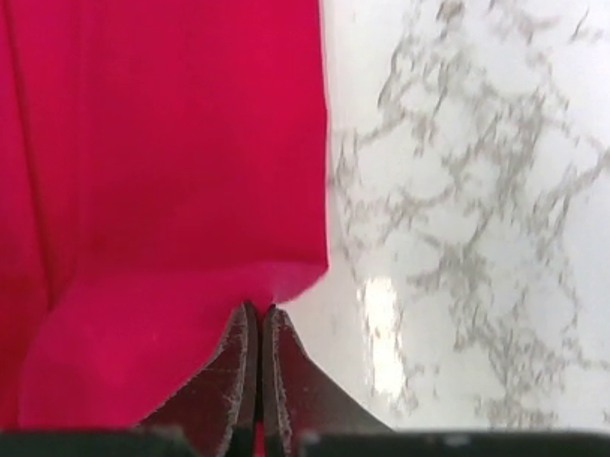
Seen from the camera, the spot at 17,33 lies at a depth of 24.8 cm.
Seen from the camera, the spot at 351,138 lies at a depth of 25.6 cm.
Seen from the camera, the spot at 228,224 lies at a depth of 24.1 cm.
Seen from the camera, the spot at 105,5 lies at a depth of 24.5 cm.
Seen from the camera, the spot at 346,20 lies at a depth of 25.9 cm.
